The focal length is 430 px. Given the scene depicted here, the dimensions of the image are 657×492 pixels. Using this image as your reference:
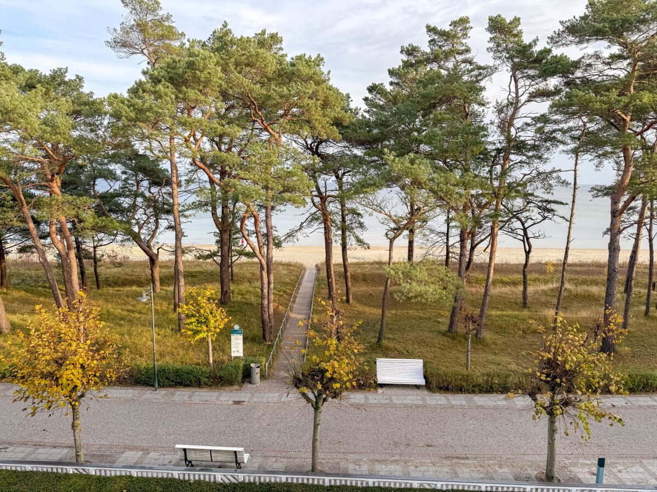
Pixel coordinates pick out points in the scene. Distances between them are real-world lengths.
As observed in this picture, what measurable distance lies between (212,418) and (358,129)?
47.4 feet

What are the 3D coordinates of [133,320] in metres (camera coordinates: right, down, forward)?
(-9.60, 3.65, 21.03)

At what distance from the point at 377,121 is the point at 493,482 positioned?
15638mm

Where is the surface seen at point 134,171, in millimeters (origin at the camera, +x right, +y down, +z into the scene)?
(-11400, -4402, 25188)

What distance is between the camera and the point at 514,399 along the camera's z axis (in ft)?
47.1

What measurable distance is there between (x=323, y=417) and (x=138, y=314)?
43.2 feet

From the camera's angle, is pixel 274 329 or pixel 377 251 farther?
pixel 377 251

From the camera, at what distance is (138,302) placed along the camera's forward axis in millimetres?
24172

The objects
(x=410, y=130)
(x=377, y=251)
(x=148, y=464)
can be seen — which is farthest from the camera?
(x=377, y=251)

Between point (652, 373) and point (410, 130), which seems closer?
point (652, 373)

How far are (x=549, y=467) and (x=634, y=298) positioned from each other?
2273 cm

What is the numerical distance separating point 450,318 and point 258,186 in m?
11.4

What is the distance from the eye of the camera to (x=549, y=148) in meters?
19.2

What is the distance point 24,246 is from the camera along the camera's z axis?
28422 millimetres

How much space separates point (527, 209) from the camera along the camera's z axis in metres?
21.2

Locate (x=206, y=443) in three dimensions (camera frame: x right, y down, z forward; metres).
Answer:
(-3.27, 5.32, 11.49)

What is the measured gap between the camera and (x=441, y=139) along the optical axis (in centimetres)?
1739

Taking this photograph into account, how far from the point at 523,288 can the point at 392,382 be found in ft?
49.0

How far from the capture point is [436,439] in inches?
464

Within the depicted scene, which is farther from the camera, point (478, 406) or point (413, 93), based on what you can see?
point (413, 93)

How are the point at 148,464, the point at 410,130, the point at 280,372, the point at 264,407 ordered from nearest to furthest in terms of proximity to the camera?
the point at 148,464 < the point at 264,407 < the point at 280,372 < the point at 410,130

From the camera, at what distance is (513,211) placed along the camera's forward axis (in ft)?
71.6

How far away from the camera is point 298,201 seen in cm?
1684
